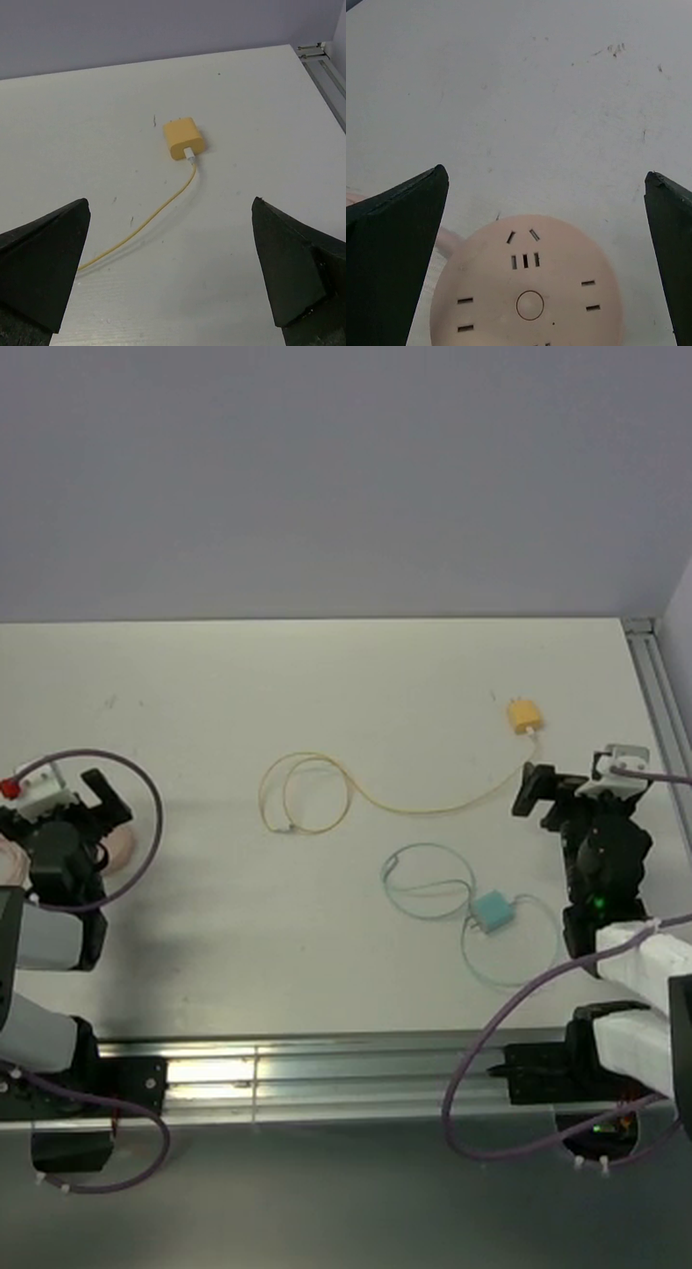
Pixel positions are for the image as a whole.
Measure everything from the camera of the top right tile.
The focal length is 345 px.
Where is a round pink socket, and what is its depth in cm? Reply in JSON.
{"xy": [528, 289], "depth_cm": 18.2}
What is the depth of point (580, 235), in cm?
20.4
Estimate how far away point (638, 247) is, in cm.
23.6
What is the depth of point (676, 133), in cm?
30.1
